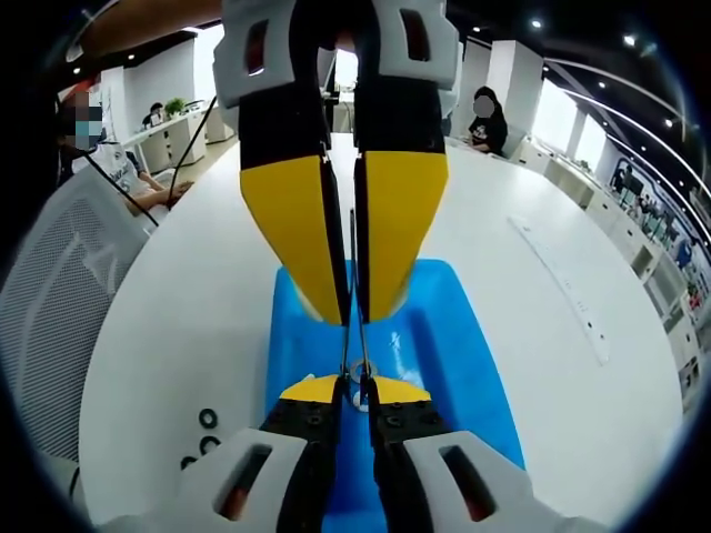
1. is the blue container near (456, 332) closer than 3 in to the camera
No.
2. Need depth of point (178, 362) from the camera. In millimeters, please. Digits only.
136
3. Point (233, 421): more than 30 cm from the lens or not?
No.
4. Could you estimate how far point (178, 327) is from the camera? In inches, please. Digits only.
6.2
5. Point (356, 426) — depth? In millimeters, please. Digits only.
125
